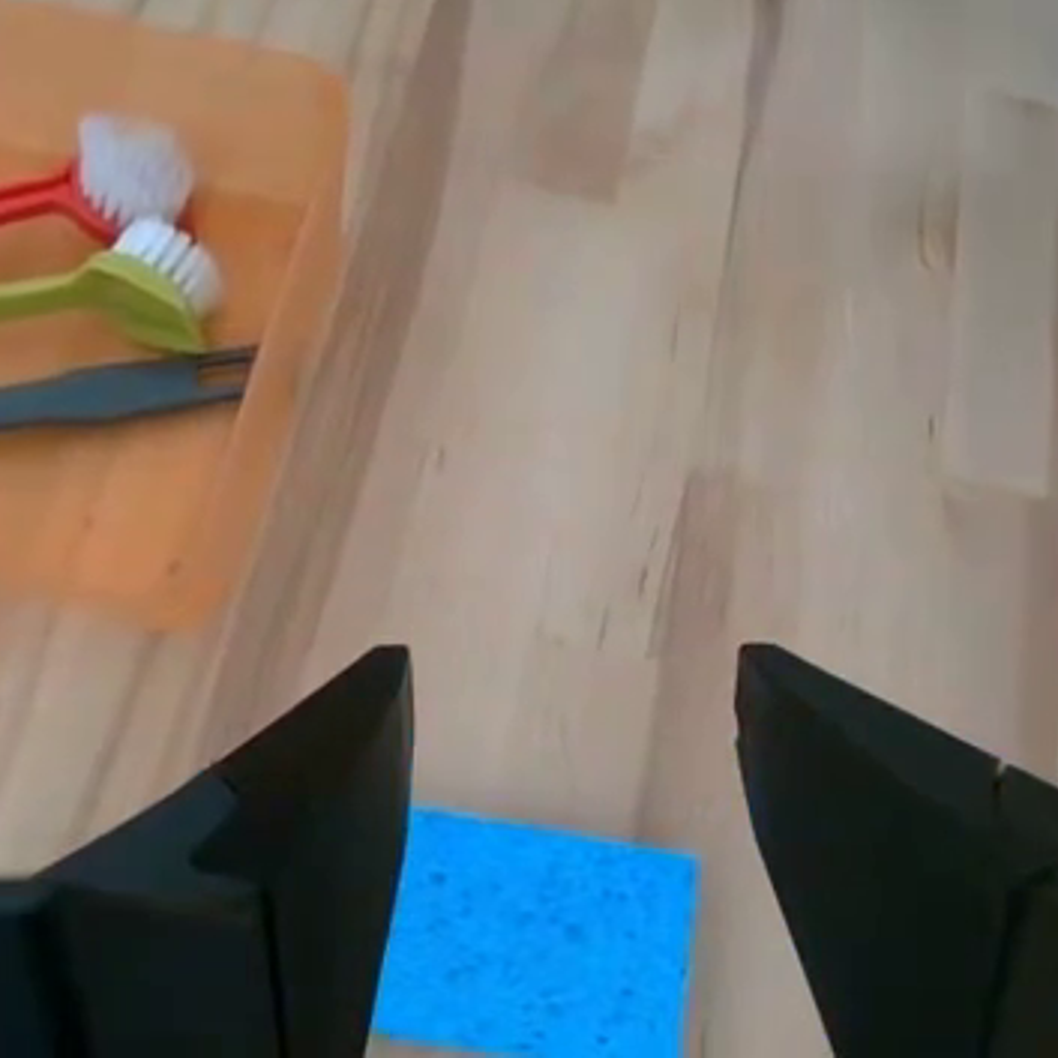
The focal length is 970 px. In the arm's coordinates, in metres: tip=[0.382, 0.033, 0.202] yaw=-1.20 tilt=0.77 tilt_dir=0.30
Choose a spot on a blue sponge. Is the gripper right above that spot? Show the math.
Blue sponge: pixel (540, 918)
Going straight down, the gripper lands at: (486, 859)
Gap right in the picture ~ 0.016 m
Gap up in the picture ~ -0.017 m
Picture right, in the arm's axes = (cos(yaw), sin(yaw)) = (cos(-1.20), sin(-1.20)) = (0.362, -0.932)
Picture up, in the arm's axes = (-sin(yaw), cos(yaw)) = (0.932, 0.362)
Move = gap right * picture right + gap up * picture up = 0.016 * (0.362, -0.932) + (-0.017) * (0.932, 0.362) = (-0.010, -0.021) m
Target = tip + move = (0.382, 0.033) + (-0.010, -0.021) = (0.372, 0.012) m
Distance to move = sqrt((-0.010)**2 + (-0.021)**2) = 0.023 m
Lined up (within 0.02 m)? 0.023 >= 0.02, so no
